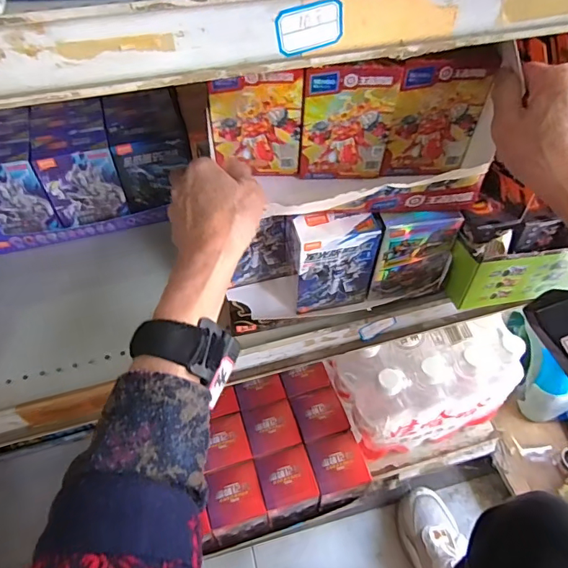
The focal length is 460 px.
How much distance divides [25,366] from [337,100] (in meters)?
0.366

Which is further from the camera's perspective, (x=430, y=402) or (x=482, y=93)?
(x=430, y=402)

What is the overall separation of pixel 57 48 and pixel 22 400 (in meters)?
0.303

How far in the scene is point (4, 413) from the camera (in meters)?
0.402

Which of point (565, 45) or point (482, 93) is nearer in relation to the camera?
point (482, 93)

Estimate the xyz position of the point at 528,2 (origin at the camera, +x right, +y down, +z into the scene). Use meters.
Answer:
(0.156, -0.180, 0.292)

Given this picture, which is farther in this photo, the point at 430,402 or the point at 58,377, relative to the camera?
the point at 430,402

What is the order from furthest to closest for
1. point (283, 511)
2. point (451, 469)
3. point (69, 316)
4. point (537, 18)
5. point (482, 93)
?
point (451, 469)
point (283, 511)
point (69, 316)
point (482, 93)
point (537, 18)

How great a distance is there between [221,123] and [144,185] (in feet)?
0.546

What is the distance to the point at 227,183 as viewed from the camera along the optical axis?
1.056 ft

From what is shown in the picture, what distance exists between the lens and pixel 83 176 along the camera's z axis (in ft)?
1.548

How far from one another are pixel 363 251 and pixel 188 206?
0.536 ft

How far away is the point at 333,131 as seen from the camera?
0.379 meters

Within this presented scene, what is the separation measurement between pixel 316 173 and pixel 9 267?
1.156 feet

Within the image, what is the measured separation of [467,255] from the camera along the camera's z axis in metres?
0.412

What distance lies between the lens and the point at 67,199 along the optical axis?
1.597 ft

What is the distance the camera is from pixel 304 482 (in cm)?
60.4

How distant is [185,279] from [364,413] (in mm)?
432

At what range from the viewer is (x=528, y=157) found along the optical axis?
11.58 inches

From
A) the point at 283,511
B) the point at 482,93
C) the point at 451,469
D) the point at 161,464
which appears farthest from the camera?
the point at 451,469

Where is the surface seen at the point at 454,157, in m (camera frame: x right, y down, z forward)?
(0.153, -0.114, 0.413)

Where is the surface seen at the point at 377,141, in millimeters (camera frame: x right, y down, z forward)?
(80, -121, 389)

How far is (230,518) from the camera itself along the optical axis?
1.904 ft
